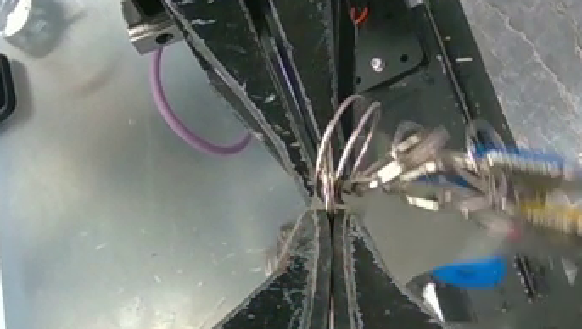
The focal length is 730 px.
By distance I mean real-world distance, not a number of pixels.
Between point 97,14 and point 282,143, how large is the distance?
593mm

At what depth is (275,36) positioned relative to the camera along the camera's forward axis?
0.184 metres

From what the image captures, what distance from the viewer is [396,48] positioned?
55.2cm

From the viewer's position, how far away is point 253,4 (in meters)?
0.181

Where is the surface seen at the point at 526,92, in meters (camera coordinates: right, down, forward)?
(0.166, -0.051, 0.500)

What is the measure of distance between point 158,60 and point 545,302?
394 mm

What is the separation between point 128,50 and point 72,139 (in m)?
0.101

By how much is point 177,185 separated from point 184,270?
0.242ft

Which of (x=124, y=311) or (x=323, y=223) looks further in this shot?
(x=124, y=311)

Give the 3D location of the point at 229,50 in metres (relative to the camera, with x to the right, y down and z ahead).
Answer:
(-0.015, -0.029, 0.182)

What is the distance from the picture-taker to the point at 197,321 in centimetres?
59.4

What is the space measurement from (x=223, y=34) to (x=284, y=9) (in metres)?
0.016

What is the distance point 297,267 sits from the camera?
4.48 inches

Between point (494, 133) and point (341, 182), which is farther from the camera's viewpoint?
point (494, 133)

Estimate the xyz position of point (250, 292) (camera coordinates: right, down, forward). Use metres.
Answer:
(-0.030, 0.099, 0.575)

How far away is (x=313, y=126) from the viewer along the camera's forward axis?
0.190 metres

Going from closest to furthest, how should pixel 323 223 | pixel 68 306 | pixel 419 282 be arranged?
pixel 323 223
pixel 419 282
pixel 68 306

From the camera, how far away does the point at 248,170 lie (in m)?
0.601

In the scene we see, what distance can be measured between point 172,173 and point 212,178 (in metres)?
0.044

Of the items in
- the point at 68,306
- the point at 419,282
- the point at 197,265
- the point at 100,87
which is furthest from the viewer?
the point at 100,87

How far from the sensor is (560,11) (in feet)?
1.642

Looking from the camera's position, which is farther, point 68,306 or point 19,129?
point 19,129

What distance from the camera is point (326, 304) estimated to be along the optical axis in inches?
3.84
